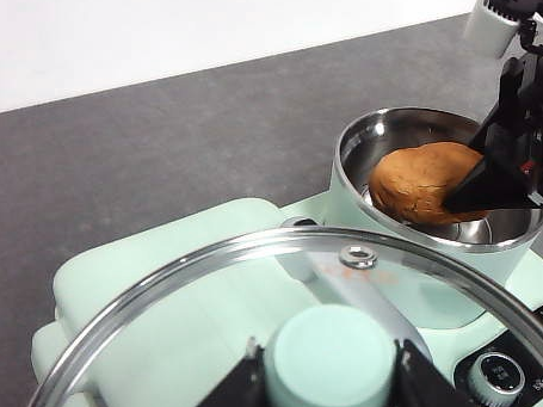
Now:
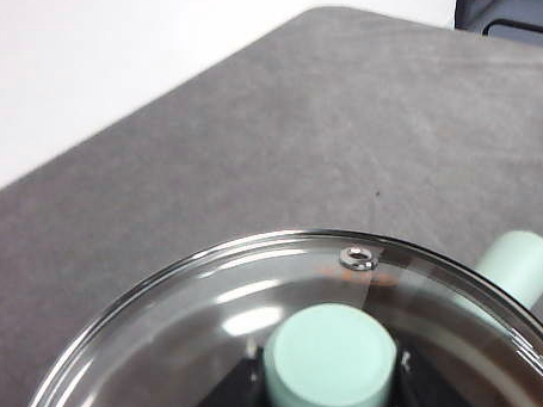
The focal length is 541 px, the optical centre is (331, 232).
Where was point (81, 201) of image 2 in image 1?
[311, 78]
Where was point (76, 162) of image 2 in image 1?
[312, 56]
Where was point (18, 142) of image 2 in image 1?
[285, 31]
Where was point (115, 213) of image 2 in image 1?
[329, 91]
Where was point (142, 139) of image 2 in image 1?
[354, 56]
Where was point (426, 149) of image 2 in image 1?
hidden
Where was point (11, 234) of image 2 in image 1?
[269, 81]
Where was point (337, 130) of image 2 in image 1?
[483, 92]
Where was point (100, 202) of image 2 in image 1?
[322, 82]
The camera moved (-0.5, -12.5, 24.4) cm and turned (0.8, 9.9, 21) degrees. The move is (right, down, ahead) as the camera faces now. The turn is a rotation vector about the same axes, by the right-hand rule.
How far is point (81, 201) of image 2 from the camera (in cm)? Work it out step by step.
In image 1: (311, 78)
Lens distortion: small
With the camera's turn undone = (311, 78) rotated by (-0.8, -9.9, -21) degrees = (164, 117)
Parallax in y = 117 - 201 = -84 px
Pixels from centre = 117 - 232 = -115 px
Depth = (focal length * move down - pixels from centre * move ahead) / parallax = (541 * (-12.5) - (-115) * 24.4) / (-84) = (-6762.5 - (-2806)) / (-84) = -3956.5 / (-84) = 47.1 cm
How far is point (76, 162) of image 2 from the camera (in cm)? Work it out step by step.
In image 1: (312, 56)
Lens distortion: small
With the camera's turn undone = (312, 56) rotated by (-0.8, -9.9, -21) degrees = (156, 95)
Parallax in x = 156 - 76 = 80 px
Pixels from centre = 156 - 331 = -175 px
Depth = (focal length * move right - pixels from centre * move ahead) / parallax = (541 * (-0.5) - (-175) * 24.4) / 80 = (-270.5 - (-4270)) / 80 = 3999.5 / 80 = 50.0 cm
